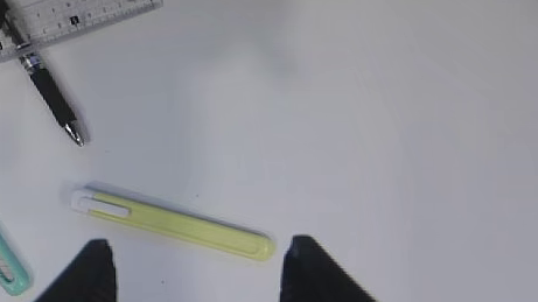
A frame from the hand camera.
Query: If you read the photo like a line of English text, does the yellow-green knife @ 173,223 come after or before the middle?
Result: Before
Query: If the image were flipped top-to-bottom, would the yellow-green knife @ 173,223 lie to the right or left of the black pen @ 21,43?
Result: Right
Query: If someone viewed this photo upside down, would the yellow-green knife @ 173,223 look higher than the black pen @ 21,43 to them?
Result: Yes
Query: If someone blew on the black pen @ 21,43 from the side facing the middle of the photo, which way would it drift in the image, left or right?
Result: Left
